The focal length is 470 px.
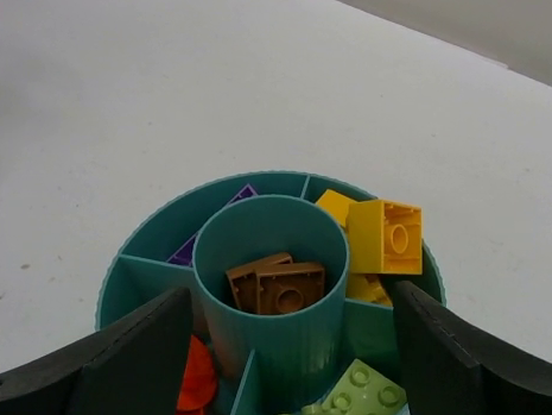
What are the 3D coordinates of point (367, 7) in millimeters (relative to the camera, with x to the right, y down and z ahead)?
(126, -273, 649)

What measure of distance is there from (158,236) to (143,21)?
17.91 inches

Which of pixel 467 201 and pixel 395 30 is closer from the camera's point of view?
pixel 467 201

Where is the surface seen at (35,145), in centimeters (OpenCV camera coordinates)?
(-21.3, -5.4, 43.2)

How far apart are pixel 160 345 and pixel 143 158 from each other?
0.319m

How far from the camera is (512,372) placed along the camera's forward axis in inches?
2.87

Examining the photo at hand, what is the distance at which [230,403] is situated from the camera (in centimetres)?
22.3

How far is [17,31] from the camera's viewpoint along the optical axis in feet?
1.938

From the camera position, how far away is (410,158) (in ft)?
1.329

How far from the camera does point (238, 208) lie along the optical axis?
0.662 feet

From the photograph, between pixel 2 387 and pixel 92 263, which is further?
pixel 92 263

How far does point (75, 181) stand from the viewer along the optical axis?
1.303ft

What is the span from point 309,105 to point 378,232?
11.58 inches

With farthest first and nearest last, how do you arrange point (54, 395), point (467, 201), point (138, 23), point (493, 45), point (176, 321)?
point (138, 23)
point (493, 45)
point (467, 201)
point (176, 321)
point (54, 395)

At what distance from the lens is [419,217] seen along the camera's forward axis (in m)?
0.208

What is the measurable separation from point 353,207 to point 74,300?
0.206 metres

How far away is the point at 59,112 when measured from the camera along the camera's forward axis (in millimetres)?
467

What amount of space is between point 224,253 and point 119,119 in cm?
29.5

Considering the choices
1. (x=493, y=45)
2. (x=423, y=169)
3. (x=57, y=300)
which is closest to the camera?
(x=57, y=300)

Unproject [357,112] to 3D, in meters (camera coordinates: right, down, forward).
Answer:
(0.080, -0.092, 0.457)

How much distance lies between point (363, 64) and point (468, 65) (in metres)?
0.117

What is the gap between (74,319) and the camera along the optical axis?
0.995ft

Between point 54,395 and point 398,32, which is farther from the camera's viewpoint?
point 398,32
